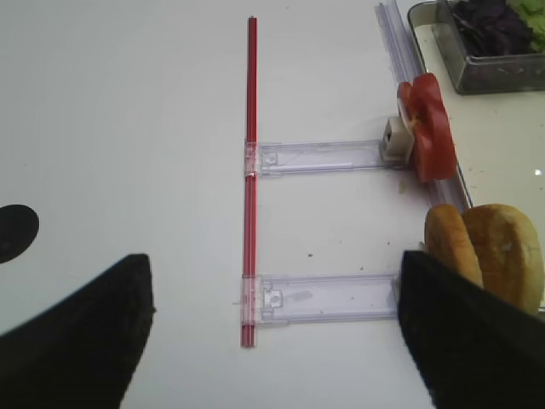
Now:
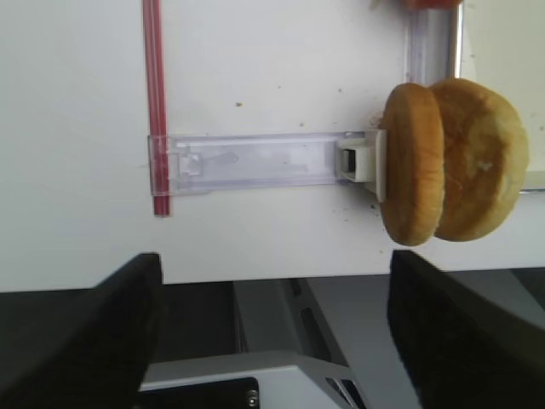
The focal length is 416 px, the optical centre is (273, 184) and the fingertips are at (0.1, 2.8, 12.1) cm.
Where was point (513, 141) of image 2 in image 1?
[517, 220]
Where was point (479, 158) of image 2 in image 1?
[501, 244]
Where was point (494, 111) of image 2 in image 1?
[498, 208]
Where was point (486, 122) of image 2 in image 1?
[496, 218]
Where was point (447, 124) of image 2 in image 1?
[472, 236]
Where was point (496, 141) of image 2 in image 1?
[506, 225]
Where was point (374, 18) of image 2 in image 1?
[404, 198]
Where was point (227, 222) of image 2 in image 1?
[304, 353]
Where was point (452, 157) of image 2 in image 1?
[485, 257]
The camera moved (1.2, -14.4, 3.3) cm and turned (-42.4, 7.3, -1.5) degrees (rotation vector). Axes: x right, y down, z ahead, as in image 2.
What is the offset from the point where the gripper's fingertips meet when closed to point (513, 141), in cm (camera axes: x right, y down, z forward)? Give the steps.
Same point in image 1: (517, 220)
Lens distortion: small
Corrected for the turn = (517, 220) rotated by (42.4, -7.3, 1.5) degrees = (499, -116)
Parallax in y = -116 - 141 = -257 px
Pixels from centre = -116 - 184 = -300 px
Depth = (focal length * move down - pixels from centre * move ahead) / parallax = (416 * (-14.4) - (-300) * 3.3) / (-257) = (-5990.4 - (-990)) / (-257) = -5000.4 / (-257) = 19.5 cm
Right of the camera: about 11.1 cm
Down from the camera: about -2.0 cm
From the fingertips = (right, down, depth) - fingertips = (11.1, -2.0, 19.5) - (0.1, 2.8, 12.1) = (11.0, -4.8, 7.4) cm
Between the fingers? no
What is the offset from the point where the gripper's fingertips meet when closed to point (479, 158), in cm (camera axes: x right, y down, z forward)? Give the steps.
Same point in image 1: (501, 244)
Lens distortion: small
Corrected for the turn = (501, 244) rotated by (42.4, -7.3, 1.5) degrees = (471, -85)
Parallax in y = -85 - 158 = -243 px
Pixels from centre = -85 - 184 = -269 px
Depth = (focal length * move down - pixels from centre * move ahead) / parallax = (416 * (-14.4) - (-269) * 3.3) / (-243) = (-5990.4 - (-887.7)) / (-243) = -5102.7 / (-243) = 21.0 cm
Right of the camera = (x - centre x) * depth / focal length = (479 - 273) * 21.0 / 416 = 10.4 cm
Down from the camera = (y - centre y) * depth / focal length = (158 - 184) * 21.0 / 416 = -1.3 cm
From the fingertips = (right, down, depth) - fingertips = (10.4, -1.3, 21.0) - (0.1, 2.8, 12.1) = (10.3, -4.1, 8.9) cm
Between the fingers? no
